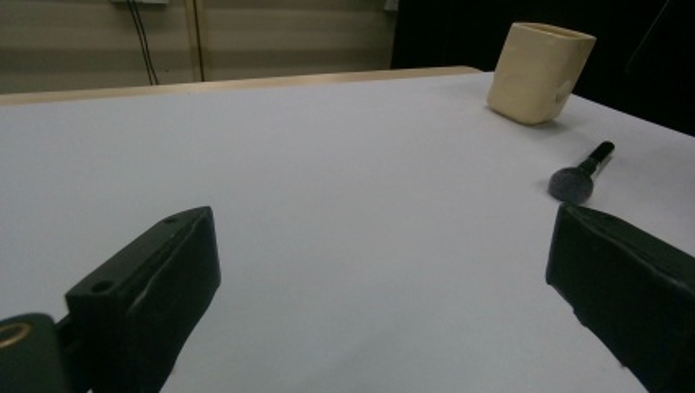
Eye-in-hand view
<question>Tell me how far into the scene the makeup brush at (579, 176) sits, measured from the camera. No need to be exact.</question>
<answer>Somewhere near 308 mm.</answer>
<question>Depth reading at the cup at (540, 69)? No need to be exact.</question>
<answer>Maybe 418 mm.</answer>
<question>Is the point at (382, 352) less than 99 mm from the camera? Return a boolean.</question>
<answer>False</answer>
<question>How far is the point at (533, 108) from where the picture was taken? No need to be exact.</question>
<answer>442 mm, roughly.</answer>
